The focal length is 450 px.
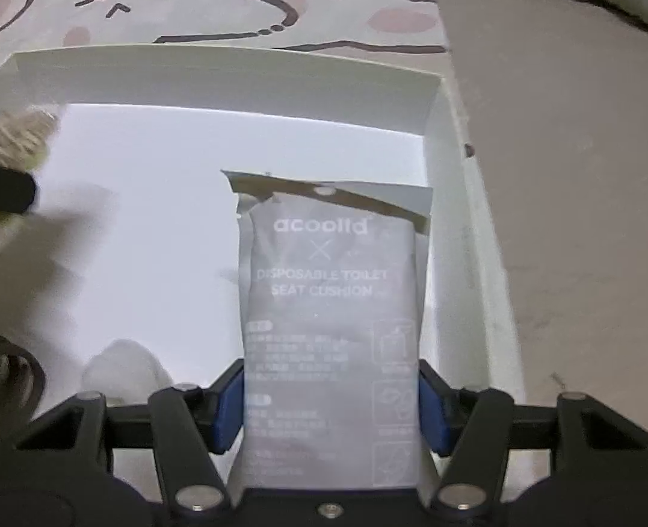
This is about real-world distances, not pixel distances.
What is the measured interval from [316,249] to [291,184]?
0.023 meters

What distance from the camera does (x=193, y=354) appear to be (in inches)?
7.69

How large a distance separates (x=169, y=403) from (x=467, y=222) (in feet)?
0.519

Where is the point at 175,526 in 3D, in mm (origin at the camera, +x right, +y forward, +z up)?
(-20, 50, -35)

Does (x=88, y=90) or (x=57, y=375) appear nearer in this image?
(x=57, y=375)

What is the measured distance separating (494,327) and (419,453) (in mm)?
76

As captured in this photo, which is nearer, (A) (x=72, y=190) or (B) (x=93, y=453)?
(B) (x=93, y=453)

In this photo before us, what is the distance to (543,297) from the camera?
0.249 meters

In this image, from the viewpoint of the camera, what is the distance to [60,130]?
0.876 feet

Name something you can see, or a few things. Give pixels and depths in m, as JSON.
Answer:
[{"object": "bed sheet", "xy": [596, 202], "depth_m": 0.301}, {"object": "grey sachet", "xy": [334, 322], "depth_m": 0.125}]

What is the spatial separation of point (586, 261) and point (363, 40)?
0.256 meters

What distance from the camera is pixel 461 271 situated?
199mm

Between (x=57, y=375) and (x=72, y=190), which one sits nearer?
(x=57, y=375)

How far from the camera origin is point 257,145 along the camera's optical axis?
271mm

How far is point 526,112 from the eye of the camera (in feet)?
1.155

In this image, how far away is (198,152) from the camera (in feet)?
0.865

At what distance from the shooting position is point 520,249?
26.8 centimetres

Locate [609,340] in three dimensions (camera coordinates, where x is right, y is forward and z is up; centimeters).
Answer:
(17.7, 23.5, -4.9)
